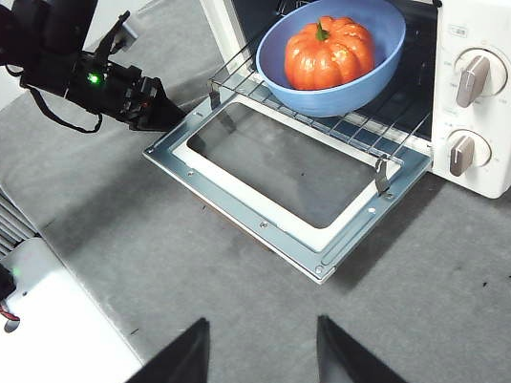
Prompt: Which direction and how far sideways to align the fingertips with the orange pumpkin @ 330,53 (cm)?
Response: Right by 6.0 centimetres

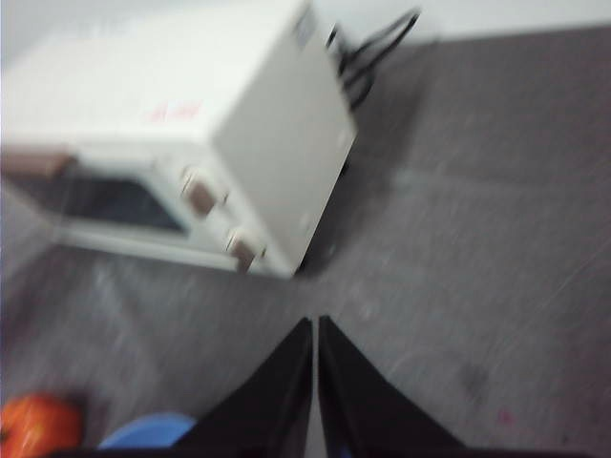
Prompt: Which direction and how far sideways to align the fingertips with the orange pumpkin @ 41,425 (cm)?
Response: Left by 22.9 centimetres

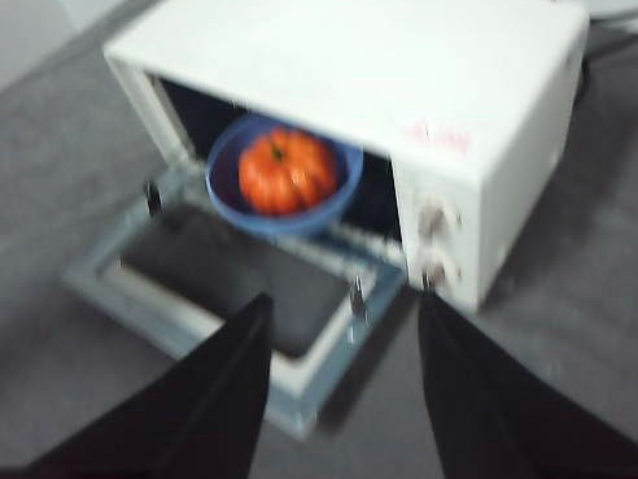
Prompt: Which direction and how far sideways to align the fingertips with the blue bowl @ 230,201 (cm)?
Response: Left by 9.4 centimetres

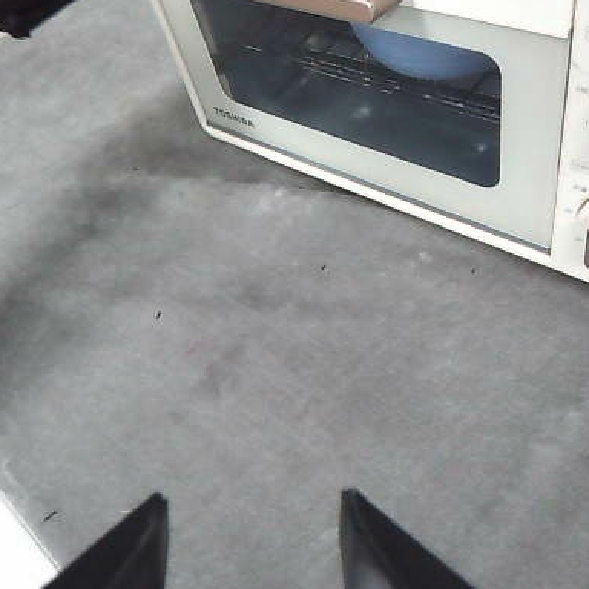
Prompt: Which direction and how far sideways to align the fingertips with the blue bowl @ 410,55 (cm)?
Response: Right by 8.4 centimetres

